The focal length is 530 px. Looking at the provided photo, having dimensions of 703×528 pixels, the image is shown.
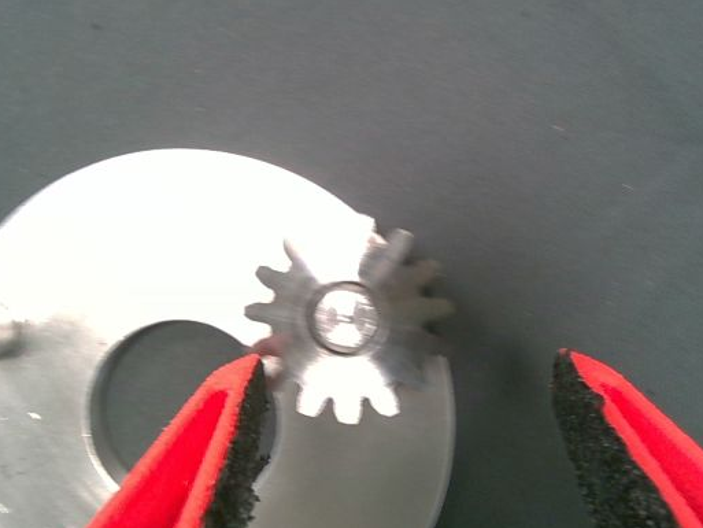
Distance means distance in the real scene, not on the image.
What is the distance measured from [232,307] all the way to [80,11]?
8.8 centimetres

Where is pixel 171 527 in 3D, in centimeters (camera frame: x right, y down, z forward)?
(-2.2, 3.2, 6.5)

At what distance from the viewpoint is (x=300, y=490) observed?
0.134 m

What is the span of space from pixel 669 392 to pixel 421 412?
0.065 m

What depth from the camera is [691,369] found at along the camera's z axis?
0.134 metres

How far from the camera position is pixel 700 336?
0.134 metres

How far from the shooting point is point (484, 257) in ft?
0.443

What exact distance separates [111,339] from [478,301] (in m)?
0.093

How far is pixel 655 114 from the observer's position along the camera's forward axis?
0.132 meters

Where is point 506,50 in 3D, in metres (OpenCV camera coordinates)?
(0.040, -0.055, 0.133)

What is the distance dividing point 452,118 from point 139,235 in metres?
0.084

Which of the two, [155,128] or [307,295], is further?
[155,128]

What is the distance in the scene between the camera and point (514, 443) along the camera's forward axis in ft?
0.447

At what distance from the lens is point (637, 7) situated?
0.131 m

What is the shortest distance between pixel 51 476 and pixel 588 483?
127 mm

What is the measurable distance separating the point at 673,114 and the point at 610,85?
18 mm

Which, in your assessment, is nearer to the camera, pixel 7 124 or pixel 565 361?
pixel 565 361

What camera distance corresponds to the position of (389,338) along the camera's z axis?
0.095m

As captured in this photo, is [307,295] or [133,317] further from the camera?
[133,317]

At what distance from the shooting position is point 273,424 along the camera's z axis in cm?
13.7

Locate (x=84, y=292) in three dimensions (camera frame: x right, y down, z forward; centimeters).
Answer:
(-6.7, 0.7, 13.3)
